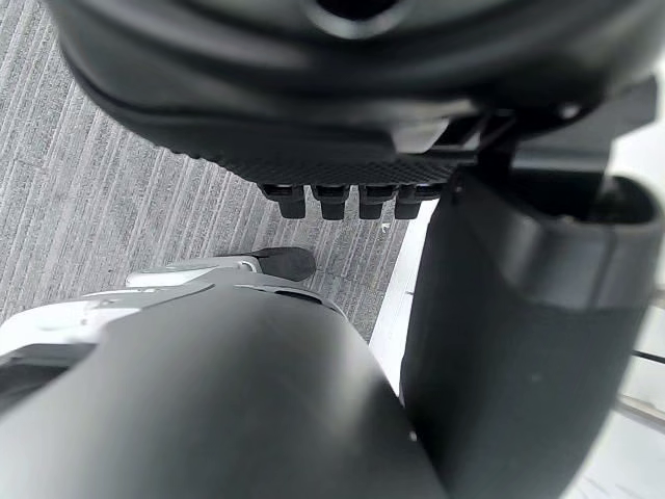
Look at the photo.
**Question:** What's the camera depth reading for the surface at <334, 437>?
**Answer:** 60 mm

**Question:** what's the real distance the surface at <426, 161> to the surface at <63, 255>
**Answer:** 718 mm

**Question:** Identify whichever of the surface at <541, 300> and the surface at <386, 313> lies farther from the camera.
**Answer:** The surface at <386, 313>

